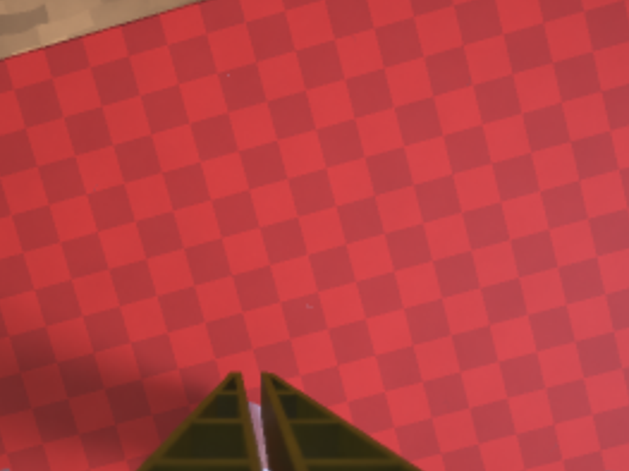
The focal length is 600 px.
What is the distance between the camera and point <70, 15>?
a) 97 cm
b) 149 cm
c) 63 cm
a) 97 cm
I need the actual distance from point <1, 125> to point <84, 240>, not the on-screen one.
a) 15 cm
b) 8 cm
b) 8 cm
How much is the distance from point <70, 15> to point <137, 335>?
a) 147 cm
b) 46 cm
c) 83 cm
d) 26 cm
c) 83 cm
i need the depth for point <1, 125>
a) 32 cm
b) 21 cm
a) 32 cm
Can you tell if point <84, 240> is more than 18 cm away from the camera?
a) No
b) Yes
b) Yes
